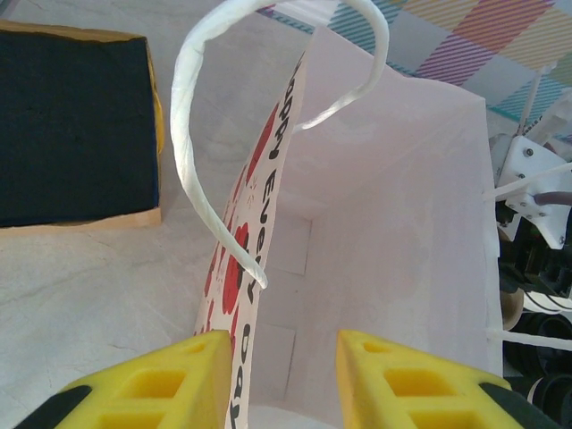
| forward gap from the gripper tips along the tool axis to the black slab | 28.7 centimetres |
| the black slab left/right from fingers | Left 21.0 centimetres |
